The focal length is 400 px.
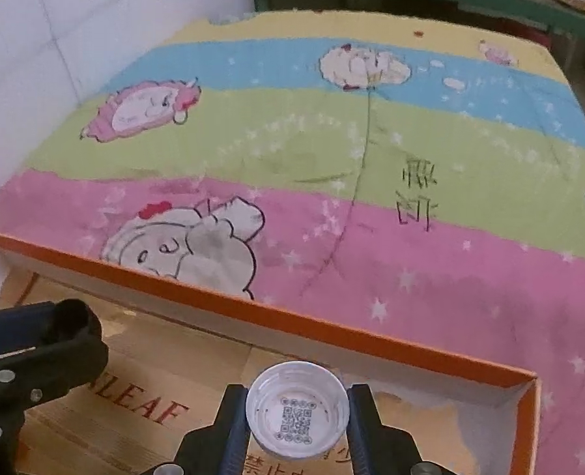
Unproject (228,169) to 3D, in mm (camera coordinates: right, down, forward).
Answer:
(-40, -44, 253)

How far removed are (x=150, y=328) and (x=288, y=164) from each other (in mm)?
132

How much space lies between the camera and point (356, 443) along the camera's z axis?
92 mm

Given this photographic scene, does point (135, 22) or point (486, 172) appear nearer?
point (486, 172)

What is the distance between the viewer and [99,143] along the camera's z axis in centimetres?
30.6

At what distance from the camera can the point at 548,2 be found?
55.0cm

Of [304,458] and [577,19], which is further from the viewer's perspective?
[577,19]

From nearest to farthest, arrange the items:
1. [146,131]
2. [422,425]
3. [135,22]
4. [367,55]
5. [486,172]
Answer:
[422,425]
[486,172]
[146,131]
[367,55]
[135,22]

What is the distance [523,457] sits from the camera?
99 mm

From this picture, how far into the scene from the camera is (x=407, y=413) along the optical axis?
139 mm

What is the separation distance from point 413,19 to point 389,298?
42.5 centimetres

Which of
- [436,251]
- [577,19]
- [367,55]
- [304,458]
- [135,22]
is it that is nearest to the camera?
[304,458]

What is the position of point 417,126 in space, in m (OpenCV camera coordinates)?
(0.089, -0.082, 0.273)

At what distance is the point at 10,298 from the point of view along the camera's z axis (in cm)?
20.2

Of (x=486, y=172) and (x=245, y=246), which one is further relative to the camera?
(x=486, y=172)

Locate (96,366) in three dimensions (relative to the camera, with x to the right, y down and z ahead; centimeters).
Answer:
(-7.7, 4.8, 13.8)

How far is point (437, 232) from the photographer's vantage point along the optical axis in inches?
8.04

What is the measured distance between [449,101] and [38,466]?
14.24 inches

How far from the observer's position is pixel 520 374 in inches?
4.57

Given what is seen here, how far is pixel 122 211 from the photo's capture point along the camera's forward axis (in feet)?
0.79

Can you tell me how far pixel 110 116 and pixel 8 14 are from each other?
161 mm

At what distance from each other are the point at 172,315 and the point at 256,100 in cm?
20.5

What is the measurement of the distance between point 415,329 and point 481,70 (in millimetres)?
300
